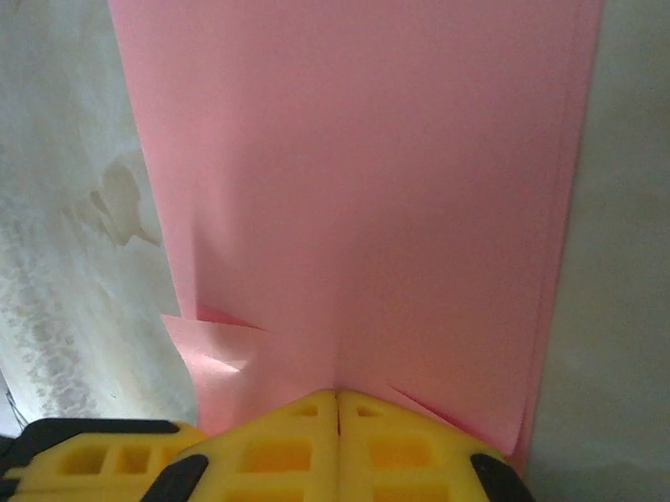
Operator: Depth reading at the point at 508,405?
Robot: Roughly 2.6 in from the viewpoint.
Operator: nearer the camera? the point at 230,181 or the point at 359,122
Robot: The point at 359,122 is the nearer one.
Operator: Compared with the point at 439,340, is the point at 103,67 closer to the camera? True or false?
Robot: false
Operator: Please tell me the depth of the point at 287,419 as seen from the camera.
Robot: Approximately 3.0 in.
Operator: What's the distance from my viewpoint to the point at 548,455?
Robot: The camera is 2.5 in from the point at 548,455.
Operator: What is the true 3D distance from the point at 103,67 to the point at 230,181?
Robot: Just about 2.4 in.
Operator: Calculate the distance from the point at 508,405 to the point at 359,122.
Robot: The distance is about 2.0 in.
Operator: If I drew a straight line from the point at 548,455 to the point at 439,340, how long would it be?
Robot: About 0.9 in.
